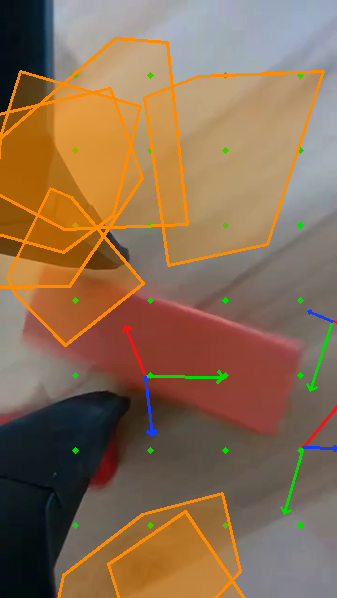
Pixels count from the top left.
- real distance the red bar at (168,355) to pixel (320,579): 9.0cm
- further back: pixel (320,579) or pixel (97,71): pixel (97,71)
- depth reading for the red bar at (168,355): 9.9cm
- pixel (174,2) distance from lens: 11.4cm
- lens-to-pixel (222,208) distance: 10.9cm
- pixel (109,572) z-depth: 11.4cm
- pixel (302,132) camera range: 10.4cm
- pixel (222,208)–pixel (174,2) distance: 8.2cm
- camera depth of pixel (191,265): 11.1cm
